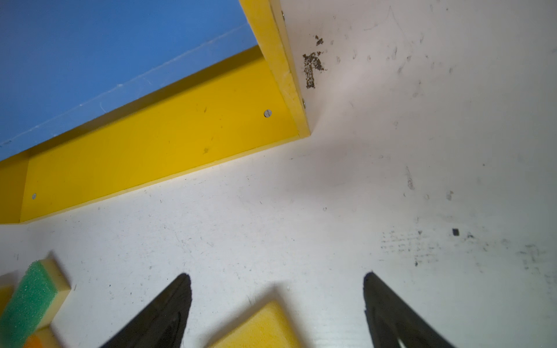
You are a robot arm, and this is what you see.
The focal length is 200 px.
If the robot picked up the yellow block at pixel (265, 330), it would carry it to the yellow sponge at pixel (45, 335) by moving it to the left in the frame.
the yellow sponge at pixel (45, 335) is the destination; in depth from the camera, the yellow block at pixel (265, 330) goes farther
